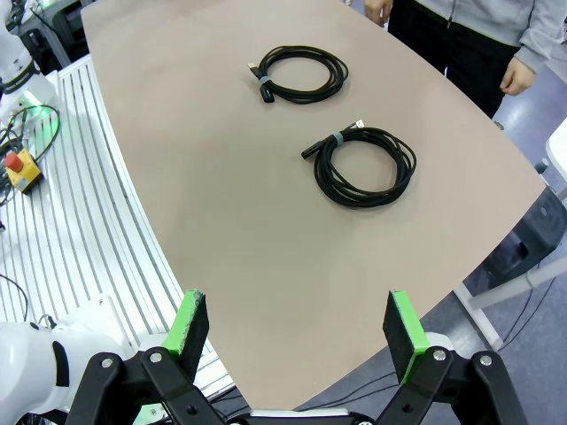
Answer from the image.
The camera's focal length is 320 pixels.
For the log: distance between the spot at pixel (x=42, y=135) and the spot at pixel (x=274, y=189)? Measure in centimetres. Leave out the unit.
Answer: 72.0
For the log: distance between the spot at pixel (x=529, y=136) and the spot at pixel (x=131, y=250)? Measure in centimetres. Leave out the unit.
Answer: 229.0
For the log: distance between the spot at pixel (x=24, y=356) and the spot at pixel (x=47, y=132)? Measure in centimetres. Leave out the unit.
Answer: 69.3
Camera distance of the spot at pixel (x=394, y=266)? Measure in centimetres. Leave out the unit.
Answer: 38.8
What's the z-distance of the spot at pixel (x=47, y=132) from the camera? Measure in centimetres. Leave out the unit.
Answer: 68.1
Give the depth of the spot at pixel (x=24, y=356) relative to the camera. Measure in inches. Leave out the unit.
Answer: 9.5
